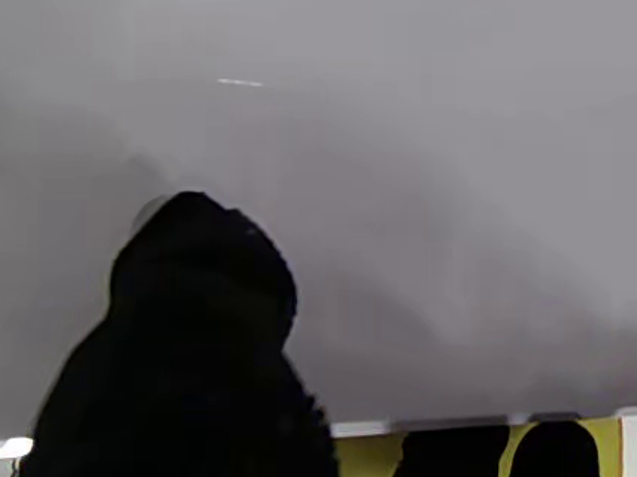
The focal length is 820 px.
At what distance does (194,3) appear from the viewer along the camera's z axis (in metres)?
0.120

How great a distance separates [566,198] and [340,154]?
4.2 centimetres

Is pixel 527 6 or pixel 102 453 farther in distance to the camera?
pixel 527 6

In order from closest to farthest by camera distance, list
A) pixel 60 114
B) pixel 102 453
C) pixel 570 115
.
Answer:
pixel 102 453
pixel 60 114
pixel 570 115

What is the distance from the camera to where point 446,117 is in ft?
0.432

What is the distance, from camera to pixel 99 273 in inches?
4.71

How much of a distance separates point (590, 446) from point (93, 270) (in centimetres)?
8.6

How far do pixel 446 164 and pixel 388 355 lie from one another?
0.032 metres

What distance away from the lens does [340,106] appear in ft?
0.415

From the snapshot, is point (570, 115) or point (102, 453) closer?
point (102, 453)

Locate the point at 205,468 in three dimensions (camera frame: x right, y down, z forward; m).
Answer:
(-0.008, 0.018, 0.070)

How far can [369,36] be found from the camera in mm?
127

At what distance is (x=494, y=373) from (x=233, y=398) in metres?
0.073

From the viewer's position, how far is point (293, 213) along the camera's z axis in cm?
12.5

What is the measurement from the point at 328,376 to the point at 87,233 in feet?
0.128

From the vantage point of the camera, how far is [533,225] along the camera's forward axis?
0.138 meters

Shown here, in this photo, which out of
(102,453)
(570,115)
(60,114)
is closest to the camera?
(102,453)

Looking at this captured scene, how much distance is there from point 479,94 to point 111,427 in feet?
0.270

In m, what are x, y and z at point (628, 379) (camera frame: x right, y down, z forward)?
(0.058, 0.027, 0.146)

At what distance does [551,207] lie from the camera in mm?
139

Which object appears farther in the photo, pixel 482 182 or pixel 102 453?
pixel 482 182

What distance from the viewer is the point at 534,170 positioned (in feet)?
0.450

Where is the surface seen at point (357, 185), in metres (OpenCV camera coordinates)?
(0.006, -0.008, 0.128)
